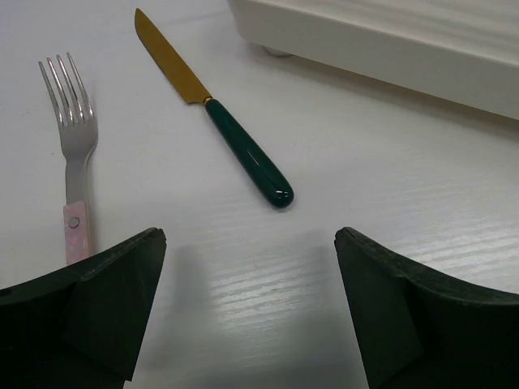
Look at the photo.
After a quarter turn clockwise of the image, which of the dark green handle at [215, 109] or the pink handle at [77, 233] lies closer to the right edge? the dark green handle
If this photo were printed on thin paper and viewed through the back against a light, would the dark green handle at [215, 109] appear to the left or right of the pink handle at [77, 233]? left
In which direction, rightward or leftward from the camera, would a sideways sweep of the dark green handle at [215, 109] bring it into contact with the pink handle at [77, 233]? leftward
